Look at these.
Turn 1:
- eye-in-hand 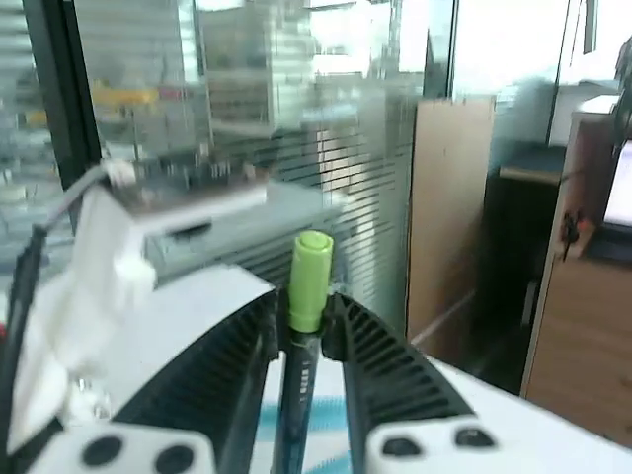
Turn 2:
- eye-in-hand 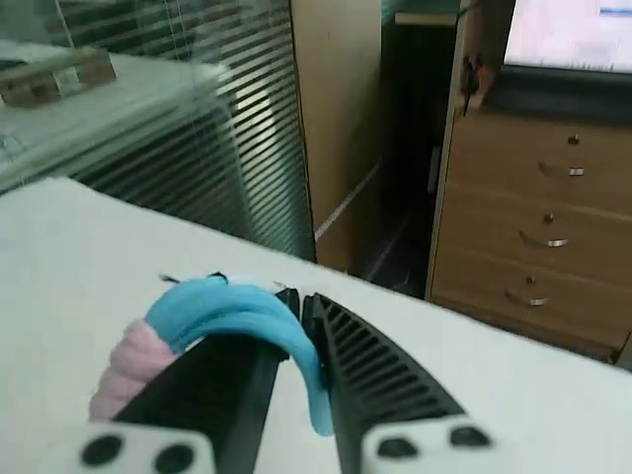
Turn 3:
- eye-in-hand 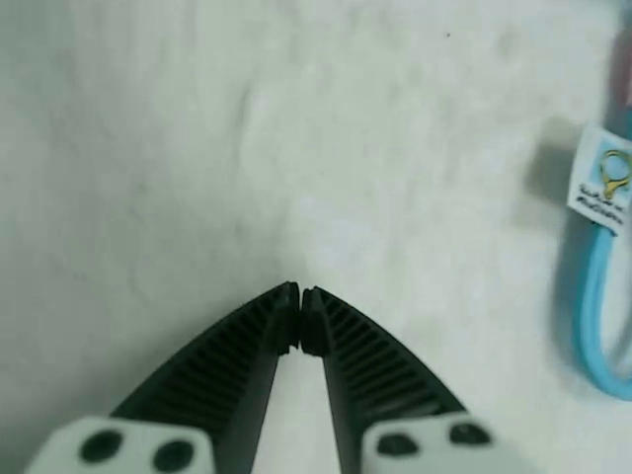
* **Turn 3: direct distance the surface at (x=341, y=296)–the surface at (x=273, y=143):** 5.4 cm.
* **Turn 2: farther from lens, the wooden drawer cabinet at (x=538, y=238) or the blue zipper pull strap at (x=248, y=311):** The wooden drawer cabinet.
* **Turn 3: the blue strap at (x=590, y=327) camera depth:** 13.9 cm.
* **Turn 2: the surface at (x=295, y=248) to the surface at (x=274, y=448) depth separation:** 104.4 cm.
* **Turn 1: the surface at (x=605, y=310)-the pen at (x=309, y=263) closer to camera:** The pen at (x=309, y=263).
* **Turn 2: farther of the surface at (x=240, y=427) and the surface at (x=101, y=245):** The surface at (x=101, y=245).
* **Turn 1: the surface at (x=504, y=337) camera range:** 199.8 cm.
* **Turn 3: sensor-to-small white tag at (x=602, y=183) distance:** 14.0 cm.
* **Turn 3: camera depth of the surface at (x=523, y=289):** 15.0 cm.
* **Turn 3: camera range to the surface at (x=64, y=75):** 13.6 cm.
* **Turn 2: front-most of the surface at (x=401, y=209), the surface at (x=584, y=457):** The surface at (x=584, y=457).
